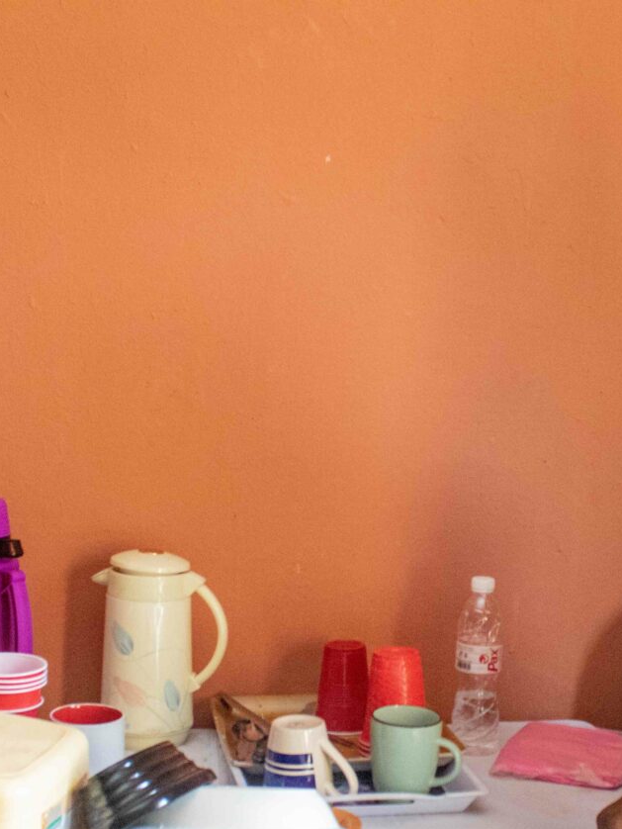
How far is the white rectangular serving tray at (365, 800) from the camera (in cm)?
134.4
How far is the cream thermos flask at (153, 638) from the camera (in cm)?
153.8
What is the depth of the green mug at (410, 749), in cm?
136.5
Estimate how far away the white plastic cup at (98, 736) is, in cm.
130.3
